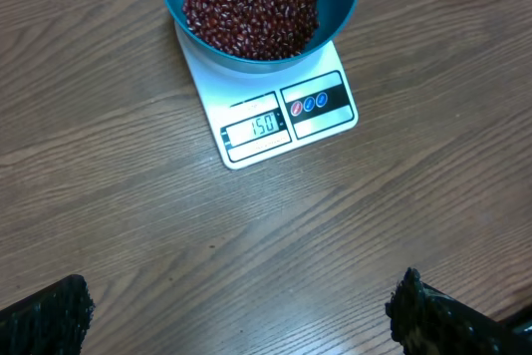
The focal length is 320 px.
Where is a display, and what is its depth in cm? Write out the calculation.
Pixel: (257, 128)
Endpoints: (229, 137), (276, 120)
Span in the image = √((276 − 229)² + (137 − 120)²) = 50 px
Actual span ≈ 5.2 cm
Depth = focal length × actual span / span in the image = 320 × 5.2 / 50 = 33.3 cm
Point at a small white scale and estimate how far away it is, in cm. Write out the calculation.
Pixel: (274, 111)
Endpoints: (201, 99), (336, 50)
Span in the image = √((336 − 201)² + (99 − 50)²) = 144 px
Actual span ≈ 15.1 cm
Depth = focal length × actual span / span in the image = 320 × 15.1 / 144 = 33.6 cm
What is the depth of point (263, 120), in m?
0.335
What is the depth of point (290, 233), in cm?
34.4
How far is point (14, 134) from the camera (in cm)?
33.1
